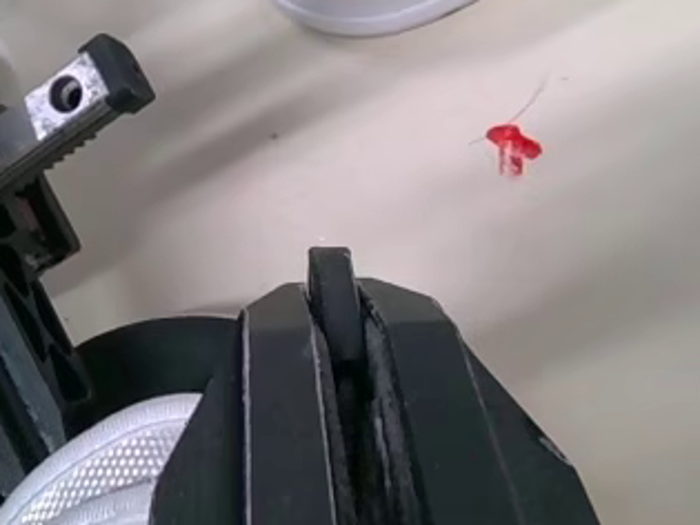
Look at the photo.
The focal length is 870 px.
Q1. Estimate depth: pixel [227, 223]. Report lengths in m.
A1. 0.219 meters

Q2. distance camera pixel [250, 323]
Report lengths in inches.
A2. 3.3 inches

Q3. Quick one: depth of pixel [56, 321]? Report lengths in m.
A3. 0.170 meters

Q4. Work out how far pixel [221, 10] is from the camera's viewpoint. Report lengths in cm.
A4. 25.0 centimeters

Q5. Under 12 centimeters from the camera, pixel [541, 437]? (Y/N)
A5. Y

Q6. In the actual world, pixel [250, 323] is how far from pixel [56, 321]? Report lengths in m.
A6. 0.099 meters

